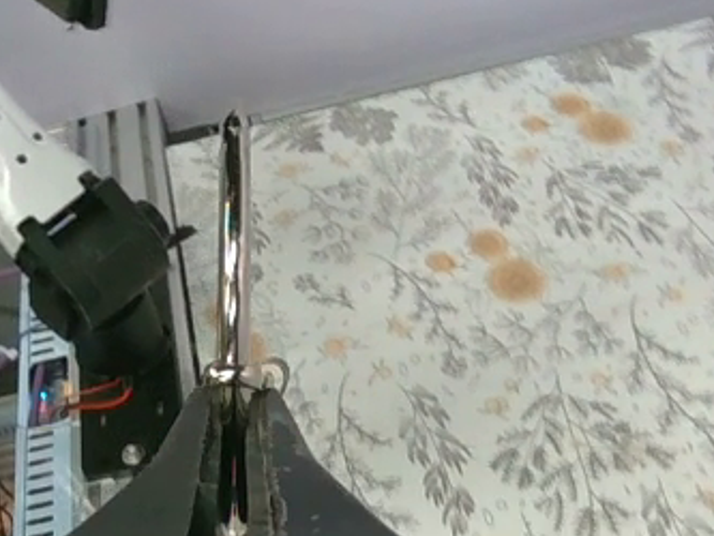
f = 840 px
Checking: how far is the point at <279, 468> from my camera right now?
(A) 101 mm
(B) 46 mm
A
How much distance separates the camera from the point at <590, 395>?
(A) 548 mm
(B) 293 mm
A
Please tell me whether the point at <635, 374> or the point at <612, 140> is farther from the camera.
(A) the point at <612, 140>
(B) the point at <635, 374>
A
So how far is the point at <590, 395> from the point at <691, 50>?
(A) 383 mm
(B) 226 mm
A
